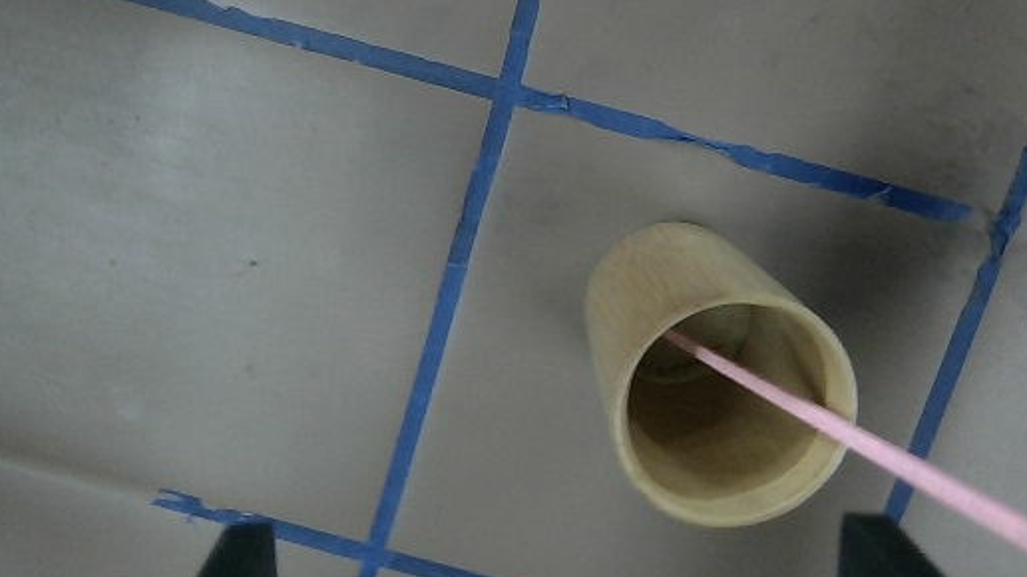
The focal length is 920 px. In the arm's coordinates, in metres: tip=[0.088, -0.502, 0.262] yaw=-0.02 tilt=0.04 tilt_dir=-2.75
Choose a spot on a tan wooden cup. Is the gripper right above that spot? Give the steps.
Tan wooden cup: at (715, 456)
Spot straight below the gripper: (532, 267)
Error right in the image: about 0.069 m
Error up in the image: about -0.060 m
Image right, in the arm's axes = (cos(yaw), sin(yaw)) = (cos(-0.02), sin(-0.02)) = (1.000, -0.020)
Image up, in the arm's axes = (-sin(yaw), cos(yaw)) = (0.020, 1.000)
Move = error right * image right + error up * image up = 0.069 * (1.000, -0.020) + (-0.060) * (0.020, 1.000) = (0.068, -0.061) m
Goal = tip + move = (0.088, -0.502) + (0.068, -0.061) = (0.156, -0.563) m
Distance to move = sqrt(0.068^2 + (-0.061)^2) = 0.091 m
Lined up (within 0.02 m)? 0.091 >= 0.02, so no
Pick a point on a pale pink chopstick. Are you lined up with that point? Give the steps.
Pale pink chopstick: at (1026, 534)
Spot straight below the gripper: (532, 267)
Error right in the image: about 0.130 m
Error up in the image: about -0.041 m
Image right, in the arm's axes = (cos(yaw), sin(yaw)) = (cos(-0.02), sin(-0.02)) = (1.000, -0.020)
Image up, in the arm's axes = (-sin(yaw), cos(yaw)) = (0.020, 1.000)
Move = error right * image right + error up * image up = 0.130 * (1.000, -0.020) + (-0.041) * (0.020, 1.000) = (0.129, -0.044) m
Goal = tip + move = (0.088, -0.502) + (0.129, -0.044) = (0.217, -0.546) m
Distance to move = sqrt(0.129^2 + (-0.044)^2) = 0.136 m
Lined up (within 0.02 m)? 0.136 >= 0.02, so no
